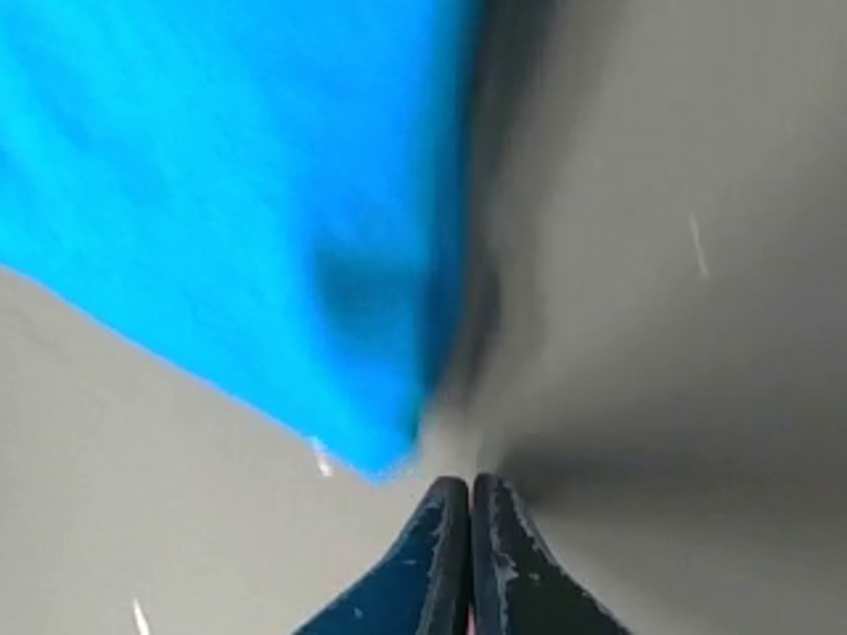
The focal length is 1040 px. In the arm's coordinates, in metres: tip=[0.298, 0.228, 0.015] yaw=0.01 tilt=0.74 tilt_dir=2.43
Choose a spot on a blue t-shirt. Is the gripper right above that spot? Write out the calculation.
Blue t-shirt: pixel (128, 6)
Going straight down, the gripper lands at: (486, 487)
Error right in the image ≈ -0.053 m
Error up in the image ≈ 0.066 m
Image right, in the arm's axes = (cos(yaw), sin(yaw)) = (cos(0.01), sin(0.01)) = (1.000, 0.010)
Image up, in the arm's axes = (-sin(yaw), cos(yaw)) = (-0.010, 1.000)
Move = error right × image right + error up × image up = -0.053 × (1.000, 0.010) + 0.066 × (-0.010, 1.000) = (-0.054, 0.065) m
New position = tip + move = (0.298, 0.228) + (-0.054, 0.065) = (0.244, 0.293) m
Distance to move = √((-0.054)² + 0.065²) = 0.085 m
Lined up (within 0.02 m)? 0.085 ≥ 0.02, so no
